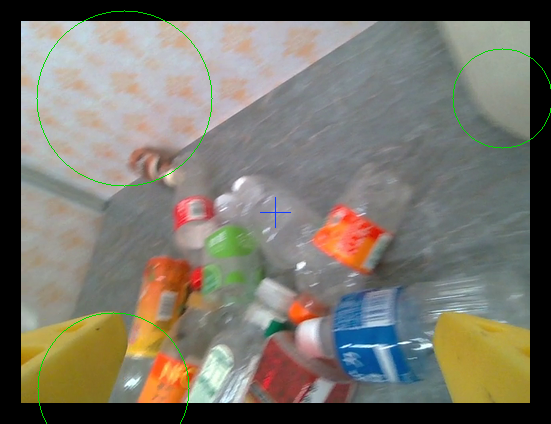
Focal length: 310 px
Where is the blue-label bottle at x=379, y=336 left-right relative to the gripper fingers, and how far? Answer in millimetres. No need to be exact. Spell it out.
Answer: sixty-four millimetres to the right
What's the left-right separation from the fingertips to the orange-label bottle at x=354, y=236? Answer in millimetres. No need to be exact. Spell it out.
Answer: sixty-two millimetres to the right
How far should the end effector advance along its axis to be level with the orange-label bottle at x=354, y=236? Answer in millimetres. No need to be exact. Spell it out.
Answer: one hundred fifty-one millimetres
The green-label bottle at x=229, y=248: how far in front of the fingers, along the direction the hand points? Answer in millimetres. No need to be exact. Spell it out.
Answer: two hundred twenty-two millimetres
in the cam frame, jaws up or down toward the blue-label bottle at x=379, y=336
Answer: down
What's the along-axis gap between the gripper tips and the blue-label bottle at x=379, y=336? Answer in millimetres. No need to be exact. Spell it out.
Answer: seventy-four millimetres
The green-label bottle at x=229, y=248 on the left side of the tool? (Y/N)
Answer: Y
